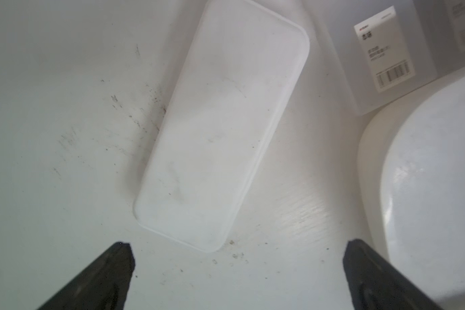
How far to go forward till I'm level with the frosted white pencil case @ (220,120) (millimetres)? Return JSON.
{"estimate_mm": 106}

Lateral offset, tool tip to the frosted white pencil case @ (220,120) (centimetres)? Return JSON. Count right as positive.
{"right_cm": -1.7}

